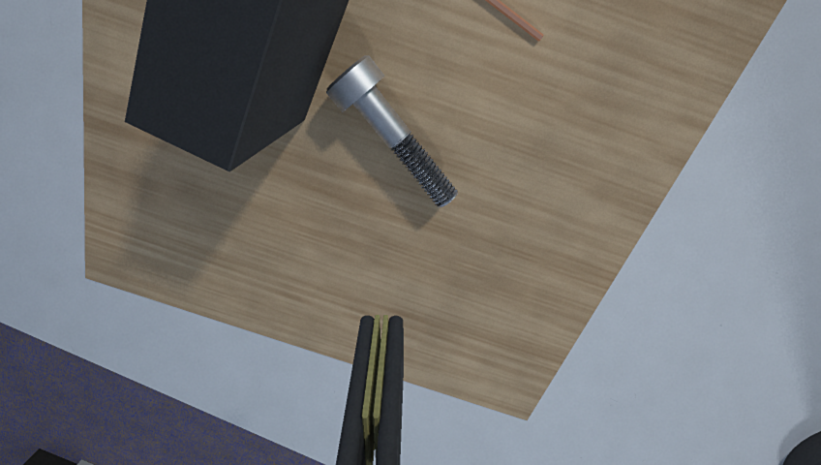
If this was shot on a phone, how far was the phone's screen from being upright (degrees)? 64
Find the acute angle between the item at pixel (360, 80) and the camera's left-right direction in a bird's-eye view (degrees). 51
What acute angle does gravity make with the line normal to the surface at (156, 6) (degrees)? 0
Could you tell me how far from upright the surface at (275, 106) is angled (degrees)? 0
